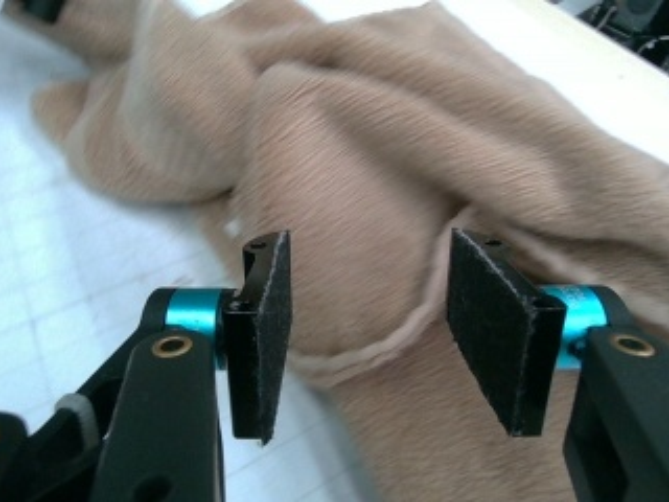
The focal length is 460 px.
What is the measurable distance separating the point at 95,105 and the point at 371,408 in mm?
222

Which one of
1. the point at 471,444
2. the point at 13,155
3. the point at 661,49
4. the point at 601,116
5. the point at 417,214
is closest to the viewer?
the point at 471,444

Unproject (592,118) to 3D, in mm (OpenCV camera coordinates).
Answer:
(173, -89, 307)

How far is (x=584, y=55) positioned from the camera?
0.354m

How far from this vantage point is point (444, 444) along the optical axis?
0.536 feet

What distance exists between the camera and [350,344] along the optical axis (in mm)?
179

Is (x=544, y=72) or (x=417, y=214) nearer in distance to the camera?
(x=417, y=214)

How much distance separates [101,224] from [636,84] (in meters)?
0.375

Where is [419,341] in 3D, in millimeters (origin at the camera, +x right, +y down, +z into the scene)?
(33, 36, 181)

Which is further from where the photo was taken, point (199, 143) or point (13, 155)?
point (13, 155)

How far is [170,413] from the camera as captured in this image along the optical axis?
0.056m

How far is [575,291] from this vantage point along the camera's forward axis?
0.080 meters

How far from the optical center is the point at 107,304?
198mm

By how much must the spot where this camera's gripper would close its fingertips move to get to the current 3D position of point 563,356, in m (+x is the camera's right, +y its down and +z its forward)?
(0.032, 0.011, -0.037)

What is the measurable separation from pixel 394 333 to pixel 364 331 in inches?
0.46

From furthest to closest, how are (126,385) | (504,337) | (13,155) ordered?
(13,155), (504,337), (126,385)

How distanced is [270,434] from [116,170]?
0.192m

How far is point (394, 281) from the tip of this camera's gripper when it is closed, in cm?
7.5

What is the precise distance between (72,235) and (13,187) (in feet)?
0.166

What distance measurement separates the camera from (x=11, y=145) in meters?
0.250

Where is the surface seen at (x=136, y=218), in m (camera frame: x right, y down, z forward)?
(-0.100, -0.016, 0.227)

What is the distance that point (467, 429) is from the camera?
0.541ft

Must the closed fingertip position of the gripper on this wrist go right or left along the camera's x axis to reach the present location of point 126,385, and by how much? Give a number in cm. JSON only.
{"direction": "left", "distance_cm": 3.4}

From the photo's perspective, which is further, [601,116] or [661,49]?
[661,49]

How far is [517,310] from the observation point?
7.7cm

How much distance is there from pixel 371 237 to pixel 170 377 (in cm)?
13.1

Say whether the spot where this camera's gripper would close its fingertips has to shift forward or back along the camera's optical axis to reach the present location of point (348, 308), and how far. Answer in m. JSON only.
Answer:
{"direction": "forward", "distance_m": 0.069}
